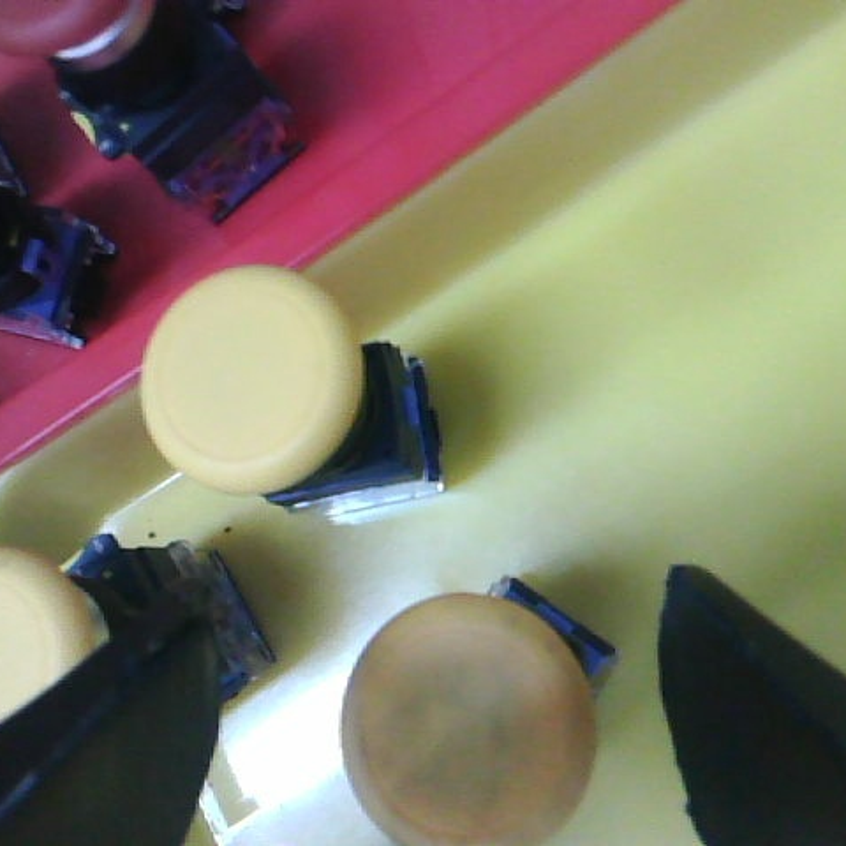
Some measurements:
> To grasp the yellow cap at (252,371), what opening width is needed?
1.5 inches
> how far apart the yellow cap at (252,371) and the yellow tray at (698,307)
4.5 inches
